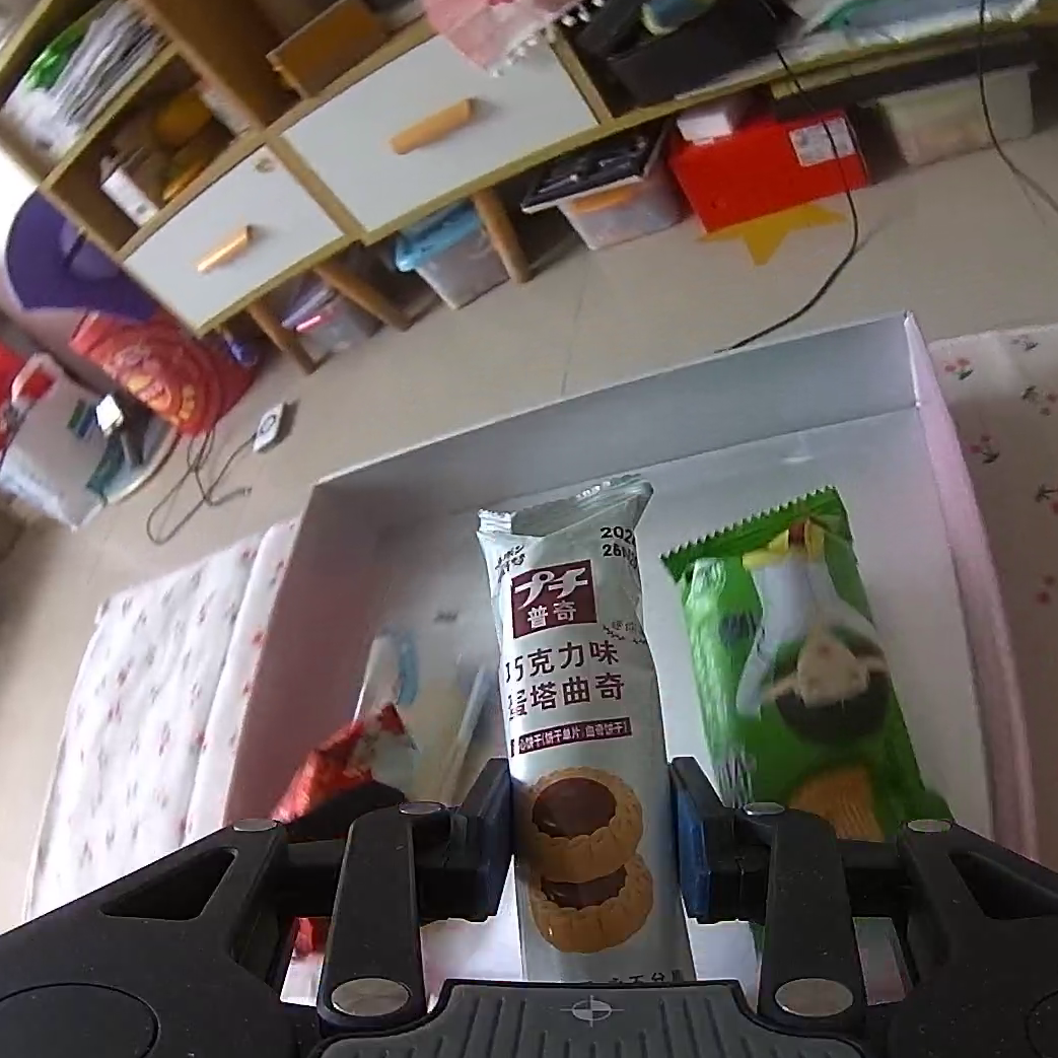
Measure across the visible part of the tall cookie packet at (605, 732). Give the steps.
Physical size ≈ 2.8 cm
Endpoints: (506, 741), (662, 727)
Apparent size = sqrt((662 - 506)^2 + (741 - 727)^2) = 157 px
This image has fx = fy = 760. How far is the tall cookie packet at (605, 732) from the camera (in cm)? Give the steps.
Depth = focal length * physical size / apparent size = 760 * 2.8 / 157 = 13.6 cm
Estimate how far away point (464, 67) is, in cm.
70.6
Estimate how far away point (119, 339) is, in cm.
115.2
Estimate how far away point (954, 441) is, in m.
0.18
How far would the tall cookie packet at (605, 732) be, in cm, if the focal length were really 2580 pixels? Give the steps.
Depth = focal length * physical size / apparent size = 2580 * 2.8 / 157 = 46.0 cm
